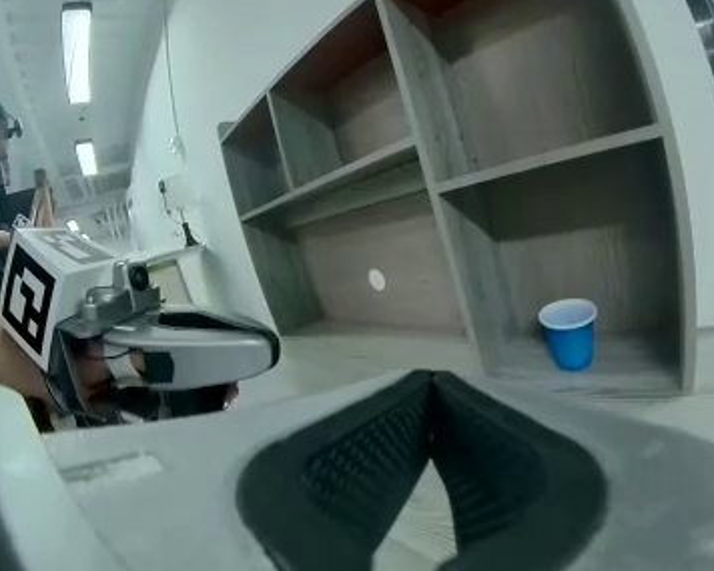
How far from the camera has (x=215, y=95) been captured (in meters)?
1.000

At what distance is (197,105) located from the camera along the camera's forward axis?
117.0 centimetres

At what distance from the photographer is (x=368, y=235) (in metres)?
0.646

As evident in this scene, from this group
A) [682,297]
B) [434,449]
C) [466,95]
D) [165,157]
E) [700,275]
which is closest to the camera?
[434,449]

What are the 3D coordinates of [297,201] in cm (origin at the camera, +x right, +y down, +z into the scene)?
(-14.2, -19.1, 69.6)

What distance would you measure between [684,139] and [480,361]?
38.7cm

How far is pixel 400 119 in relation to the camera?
18.59 inches

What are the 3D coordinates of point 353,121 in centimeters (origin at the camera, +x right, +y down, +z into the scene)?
(-1.8, -32.6, 55.2)

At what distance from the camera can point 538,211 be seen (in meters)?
0.363

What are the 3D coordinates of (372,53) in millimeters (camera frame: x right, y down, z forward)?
(7, -407, 437)

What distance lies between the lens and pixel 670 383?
22.6 cm

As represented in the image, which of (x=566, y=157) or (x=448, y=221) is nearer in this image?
(x=566, y=157)

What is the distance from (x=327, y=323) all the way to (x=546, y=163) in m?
0.720

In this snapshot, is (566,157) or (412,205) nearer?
(566,157)

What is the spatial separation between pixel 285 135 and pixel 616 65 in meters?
0.555

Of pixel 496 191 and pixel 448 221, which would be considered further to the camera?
pixel 496 191

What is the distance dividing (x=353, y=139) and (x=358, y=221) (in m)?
0.176

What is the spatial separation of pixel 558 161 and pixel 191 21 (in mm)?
1672

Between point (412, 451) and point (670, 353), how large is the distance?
0.397 metres

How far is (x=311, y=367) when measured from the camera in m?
0.633

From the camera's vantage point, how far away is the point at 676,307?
260mm

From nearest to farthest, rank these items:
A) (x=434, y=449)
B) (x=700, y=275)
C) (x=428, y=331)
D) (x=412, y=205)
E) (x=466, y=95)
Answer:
(x=434, y=449)
(x=700, y=275)
(x=466, y=95)
(x=412, y=205)
(x=428, y=331)

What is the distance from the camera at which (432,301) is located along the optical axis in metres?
0.588
